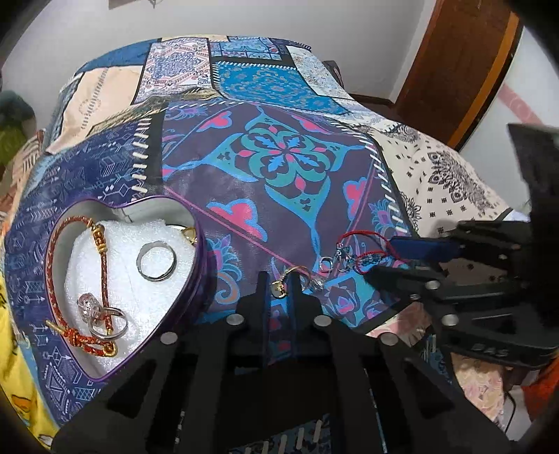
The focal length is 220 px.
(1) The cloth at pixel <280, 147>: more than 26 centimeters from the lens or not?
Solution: no
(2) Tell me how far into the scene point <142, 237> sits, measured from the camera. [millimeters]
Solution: 100 millimeters
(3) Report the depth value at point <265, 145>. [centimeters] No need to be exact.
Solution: 16 centimeters
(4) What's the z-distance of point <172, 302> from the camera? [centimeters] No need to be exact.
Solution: 8 centimeters
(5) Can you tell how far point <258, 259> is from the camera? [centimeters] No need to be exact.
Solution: 13 centimeters
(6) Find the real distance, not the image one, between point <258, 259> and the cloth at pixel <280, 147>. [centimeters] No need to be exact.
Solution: 9 centimeters
